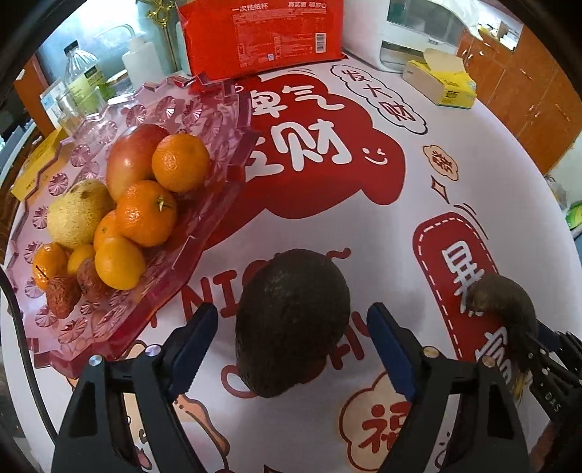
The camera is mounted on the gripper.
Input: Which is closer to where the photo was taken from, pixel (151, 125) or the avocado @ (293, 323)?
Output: avocado @ (293, 323)
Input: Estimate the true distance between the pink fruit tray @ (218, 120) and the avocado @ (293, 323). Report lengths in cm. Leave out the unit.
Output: 15
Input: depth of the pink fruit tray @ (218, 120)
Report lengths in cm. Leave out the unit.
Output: 15
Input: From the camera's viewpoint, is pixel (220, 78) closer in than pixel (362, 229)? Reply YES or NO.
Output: NO
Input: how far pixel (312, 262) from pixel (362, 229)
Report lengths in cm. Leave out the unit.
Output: 8
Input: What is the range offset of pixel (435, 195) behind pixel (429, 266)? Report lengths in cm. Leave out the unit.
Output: 3
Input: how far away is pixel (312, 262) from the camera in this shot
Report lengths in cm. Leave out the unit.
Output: 10
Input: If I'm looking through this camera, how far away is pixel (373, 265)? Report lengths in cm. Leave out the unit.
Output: 15
